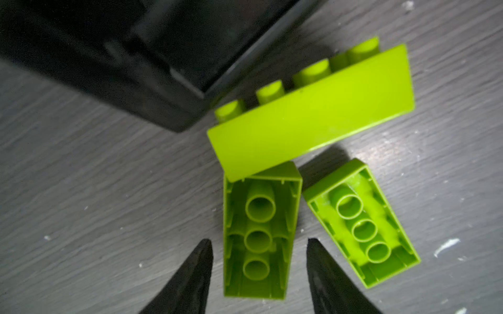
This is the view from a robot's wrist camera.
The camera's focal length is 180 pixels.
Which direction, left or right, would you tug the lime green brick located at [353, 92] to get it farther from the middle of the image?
right
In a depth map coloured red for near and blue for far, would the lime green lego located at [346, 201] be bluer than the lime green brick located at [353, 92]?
yes
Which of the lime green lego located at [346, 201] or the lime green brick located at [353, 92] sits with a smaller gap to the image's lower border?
the lime green lego
